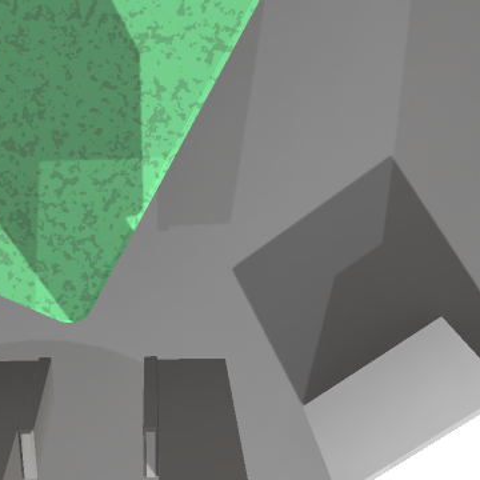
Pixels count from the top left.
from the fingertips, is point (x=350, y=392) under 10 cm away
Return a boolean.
true
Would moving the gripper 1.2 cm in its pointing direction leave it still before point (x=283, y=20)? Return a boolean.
true
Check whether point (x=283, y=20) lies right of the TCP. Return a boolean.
true
